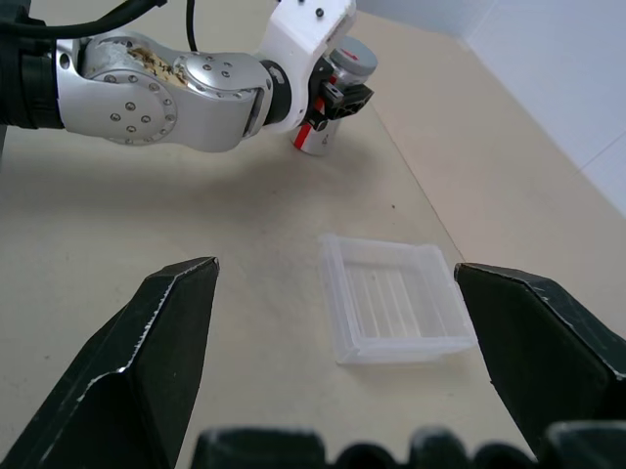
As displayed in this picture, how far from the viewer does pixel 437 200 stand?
1.459ft

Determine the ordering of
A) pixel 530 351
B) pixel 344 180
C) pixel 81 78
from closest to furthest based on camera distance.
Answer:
pixel 530 351, pixel 81 78, pixel 344 180

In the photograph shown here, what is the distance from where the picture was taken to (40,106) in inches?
8.42

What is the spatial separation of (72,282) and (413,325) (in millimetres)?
257

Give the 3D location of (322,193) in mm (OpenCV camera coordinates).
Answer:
(14, -40, 387)

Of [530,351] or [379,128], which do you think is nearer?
[530,351]

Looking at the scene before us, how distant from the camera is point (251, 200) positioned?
346mm

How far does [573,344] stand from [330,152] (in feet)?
1.275

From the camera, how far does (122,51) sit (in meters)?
0.215

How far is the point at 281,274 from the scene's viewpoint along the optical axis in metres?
0.311

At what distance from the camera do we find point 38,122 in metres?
0.223

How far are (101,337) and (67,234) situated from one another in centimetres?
24.3

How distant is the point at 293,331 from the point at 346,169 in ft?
0.689

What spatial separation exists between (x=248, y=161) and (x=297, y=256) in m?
0.113

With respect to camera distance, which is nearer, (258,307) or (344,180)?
(258,307)

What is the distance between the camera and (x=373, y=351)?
28.0 cm

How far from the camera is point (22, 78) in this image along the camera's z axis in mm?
206

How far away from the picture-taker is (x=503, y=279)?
0.081 meters

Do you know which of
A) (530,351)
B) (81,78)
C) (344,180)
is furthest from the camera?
(344,180)

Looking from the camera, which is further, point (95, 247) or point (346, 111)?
point (346, 111)

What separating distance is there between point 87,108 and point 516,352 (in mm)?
239

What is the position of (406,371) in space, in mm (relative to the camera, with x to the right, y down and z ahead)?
(76, 106, 298)

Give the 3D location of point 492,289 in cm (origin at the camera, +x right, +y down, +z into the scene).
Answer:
(4.1, 1.2, 8.5)
